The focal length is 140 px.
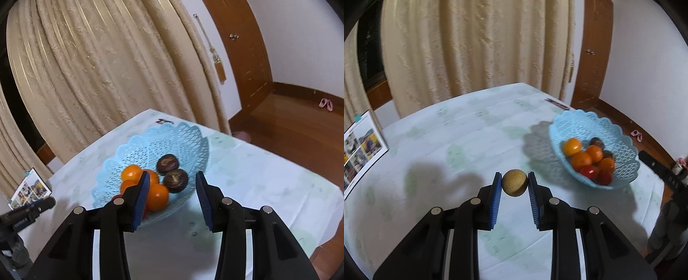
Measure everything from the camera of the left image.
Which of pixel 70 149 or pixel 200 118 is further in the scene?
pixel 200 118

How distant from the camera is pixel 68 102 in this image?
0.637 metres

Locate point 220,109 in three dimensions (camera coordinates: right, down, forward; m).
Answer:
(0.374, -0.238, 1.013)

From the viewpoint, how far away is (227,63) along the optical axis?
1.147 metres

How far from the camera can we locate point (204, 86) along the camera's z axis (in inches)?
35.50

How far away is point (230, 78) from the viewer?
1218 mm

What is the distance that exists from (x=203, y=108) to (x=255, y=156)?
81.0cm

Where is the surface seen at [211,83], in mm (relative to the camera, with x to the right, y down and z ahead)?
(282, -400, 905)

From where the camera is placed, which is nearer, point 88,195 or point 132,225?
point 132,225

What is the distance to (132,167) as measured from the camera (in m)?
0.248

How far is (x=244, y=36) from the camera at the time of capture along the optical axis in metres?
1.149

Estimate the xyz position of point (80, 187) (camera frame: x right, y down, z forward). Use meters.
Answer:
(-0.276, 0.144, 0.337)

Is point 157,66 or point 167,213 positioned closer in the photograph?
point 167,213

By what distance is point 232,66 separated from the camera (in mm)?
1192

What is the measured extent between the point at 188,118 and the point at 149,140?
2.337ft

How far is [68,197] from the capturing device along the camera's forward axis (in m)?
0.318

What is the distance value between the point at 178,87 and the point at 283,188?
2.755 feet

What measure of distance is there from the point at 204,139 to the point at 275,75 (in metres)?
2.361

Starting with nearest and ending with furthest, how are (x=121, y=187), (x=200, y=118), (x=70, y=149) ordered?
(x=121, y=187), (x=70, y=149), (x=200, y=118)

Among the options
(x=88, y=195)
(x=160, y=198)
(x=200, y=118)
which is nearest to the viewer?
(x=160, y=198)

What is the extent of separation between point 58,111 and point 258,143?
1.602 meters

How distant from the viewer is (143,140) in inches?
11.92

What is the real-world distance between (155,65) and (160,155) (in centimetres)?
70.1
